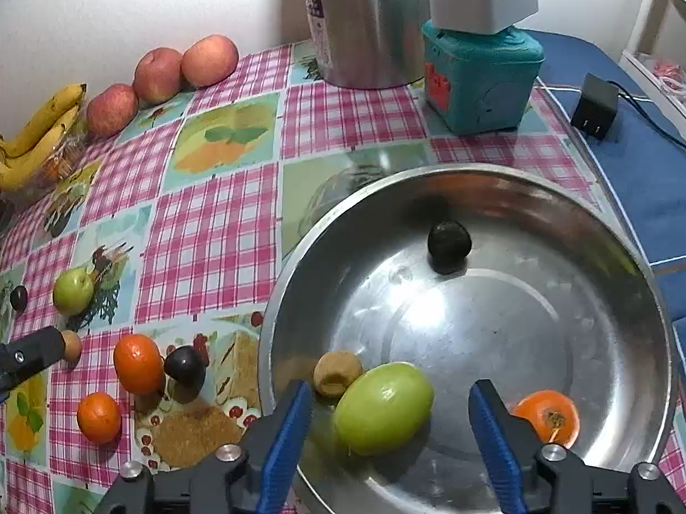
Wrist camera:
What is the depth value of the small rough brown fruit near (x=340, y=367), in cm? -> Relative to the camera, the small rough brown fruit near (x=340, y=367) sits at a depth of 16.9 cm.
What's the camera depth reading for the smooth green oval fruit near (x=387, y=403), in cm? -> The smooth green oval fruit near (x=387, y=403) is at a depth of 14.8 cm.
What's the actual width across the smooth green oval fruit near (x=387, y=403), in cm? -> The breadth of the smooth green oval fruit near (x=387, y=403) is about 4.9 cm.
